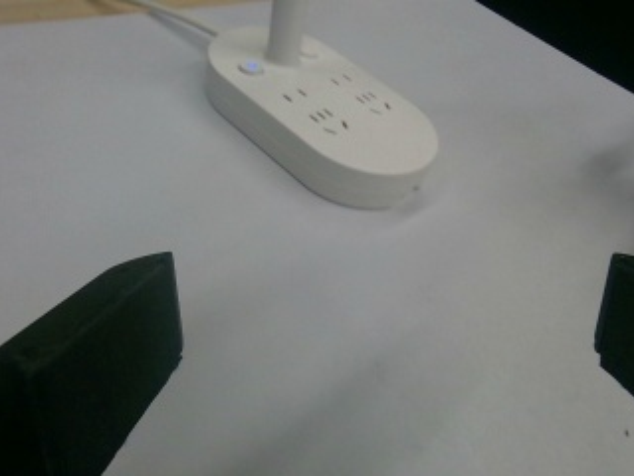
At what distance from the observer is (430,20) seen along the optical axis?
1.583 feet

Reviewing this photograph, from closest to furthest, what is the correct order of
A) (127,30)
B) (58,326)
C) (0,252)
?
(58,326)
(0,252)
(127,30)

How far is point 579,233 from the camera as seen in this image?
29.4cm

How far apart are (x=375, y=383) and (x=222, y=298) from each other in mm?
82

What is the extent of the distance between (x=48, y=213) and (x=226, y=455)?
0.482ft

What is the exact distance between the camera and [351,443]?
0.18 meters

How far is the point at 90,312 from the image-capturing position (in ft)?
0.22

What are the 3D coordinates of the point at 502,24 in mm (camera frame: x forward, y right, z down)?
(526, 235, -270)

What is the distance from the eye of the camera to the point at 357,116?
27.6 centimetres

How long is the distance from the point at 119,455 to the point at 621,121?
0.51 m

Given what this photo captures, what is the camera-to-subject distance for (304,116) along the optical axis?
264 mm

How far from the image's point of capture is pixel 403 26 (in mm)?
456

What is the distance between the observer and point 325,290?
8.76 inches

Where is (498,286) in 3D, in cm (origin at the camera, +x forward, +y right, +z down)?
(24.7, 10.8, 2.9)

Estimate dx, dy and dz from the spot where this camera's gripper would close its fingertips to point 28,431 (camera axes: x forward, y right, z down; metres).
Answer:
(-0.057, -0.054, 0.016)

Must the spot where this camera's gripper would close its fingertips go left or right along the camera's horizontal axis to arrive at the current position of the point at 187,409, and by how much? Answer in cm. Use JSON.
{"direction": "left", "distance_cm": 6.9}

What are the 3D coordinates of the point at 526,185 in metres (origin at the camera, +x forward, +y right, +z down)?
(0.318, 0.161, -0.040)

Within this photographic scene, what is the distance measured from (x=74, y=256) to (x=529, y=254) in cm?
25.9

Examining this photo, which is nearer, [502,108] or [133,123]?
[133,123]

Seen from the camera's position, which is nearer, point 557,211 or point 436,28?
point 557,211

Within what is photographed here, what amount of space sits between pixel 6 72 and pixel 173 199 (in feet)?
0.49

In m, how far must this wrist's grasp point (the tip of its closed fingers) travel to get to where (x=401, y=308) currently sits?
0.12

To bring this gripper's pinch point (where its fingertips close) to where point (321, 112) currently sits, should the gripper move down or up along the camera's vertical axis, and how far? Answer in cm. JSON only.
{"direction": "up", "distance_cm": 8.6}

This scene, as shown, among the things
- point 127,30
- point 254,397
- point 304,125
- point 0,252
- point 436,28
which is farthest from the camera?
point 436,28

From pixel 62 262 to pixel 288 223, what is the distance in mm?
111

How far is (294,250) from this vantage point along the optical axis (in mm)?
235

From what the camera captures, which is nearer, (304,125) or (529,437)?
(529,437)
